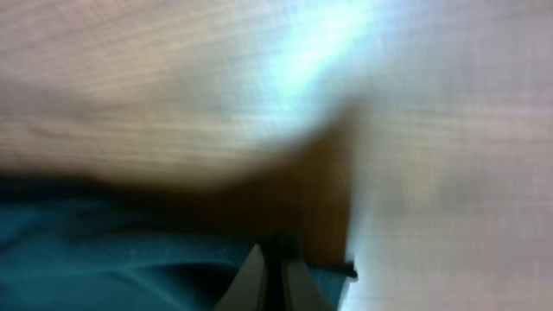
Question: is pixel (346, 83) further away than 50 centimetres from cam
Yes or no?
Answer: No

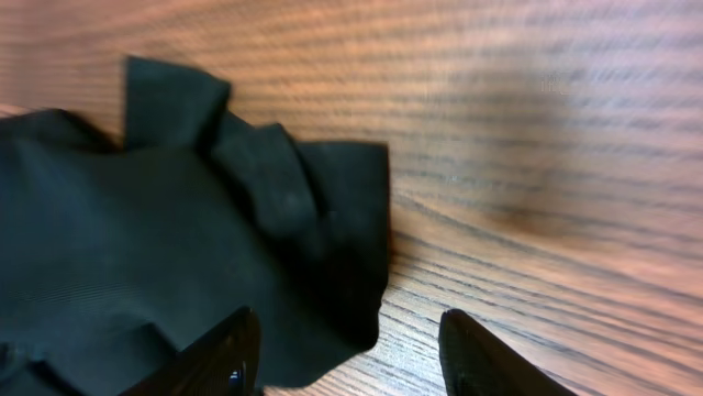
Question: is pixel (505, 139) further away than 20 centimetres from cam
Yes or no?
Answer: No

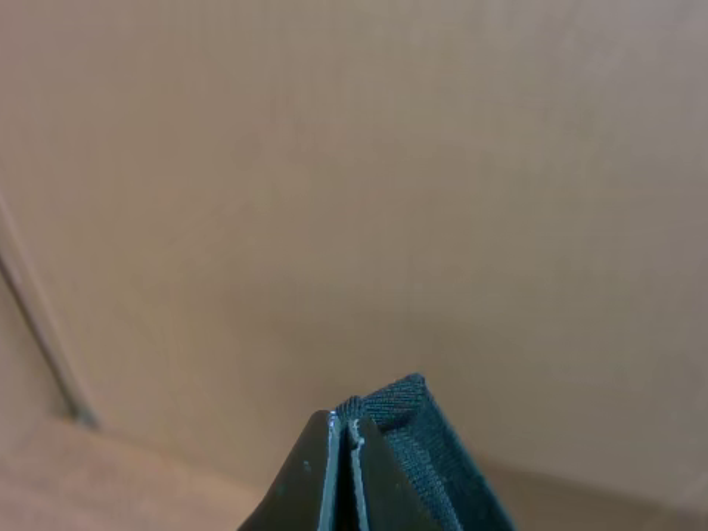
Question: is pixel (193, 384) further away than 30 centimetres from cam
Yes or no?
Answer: Yes

